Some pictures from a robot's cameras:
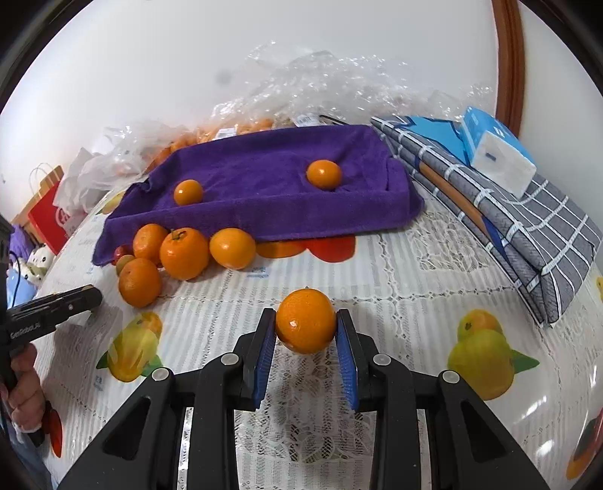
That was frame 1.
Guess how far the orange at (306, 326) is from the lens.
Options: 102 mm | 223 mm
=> 102 mm
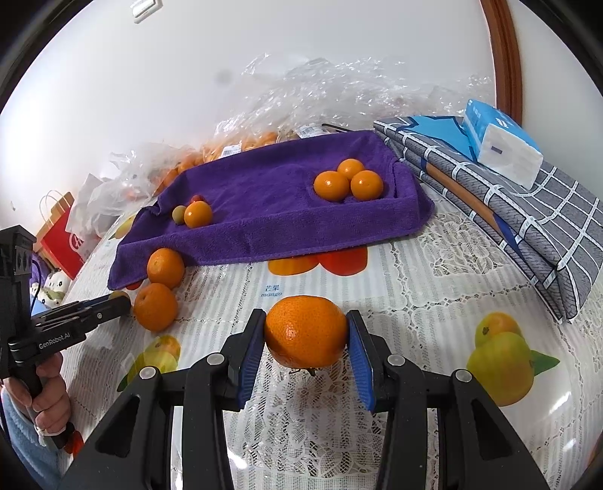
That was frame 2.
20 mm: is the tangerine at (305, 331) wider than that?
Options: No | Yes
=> Yes
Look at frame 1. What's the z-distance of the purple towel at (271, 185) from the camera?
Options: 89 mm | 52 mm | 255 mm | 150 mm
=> 255 mm
